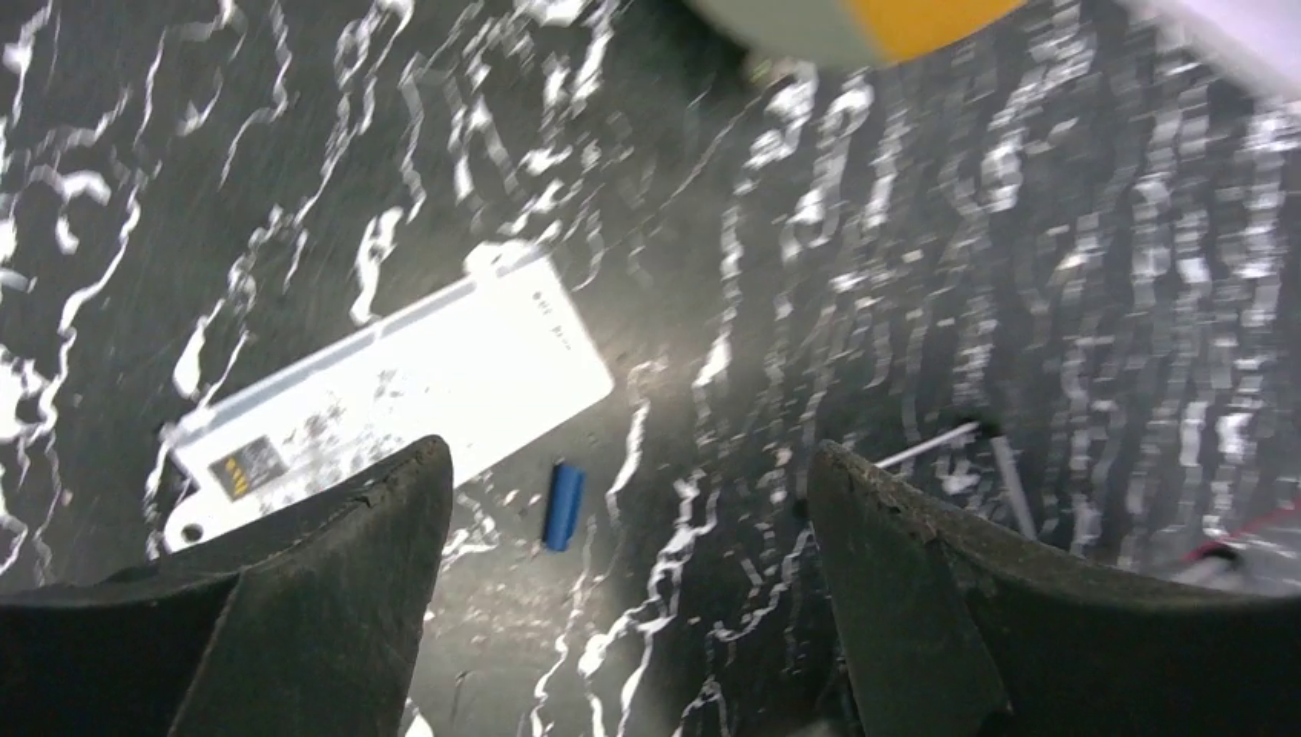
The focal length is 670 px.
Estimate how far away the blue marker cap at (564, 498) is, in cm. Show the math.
True span ≈ 4.2 cm
Edges: (557, 552), (569, 464)
Span in pixels = sqrt((569 - 557)^2 + (552 - 464)^2) = 89 px
Distance = focal length * true span / span in pixels = 670 * 4.2 / 89 = 31.6 cm
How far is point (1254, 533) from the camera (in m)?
0.548
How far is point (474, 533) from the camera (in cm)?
31.0
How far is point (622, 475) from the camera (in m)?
0.338
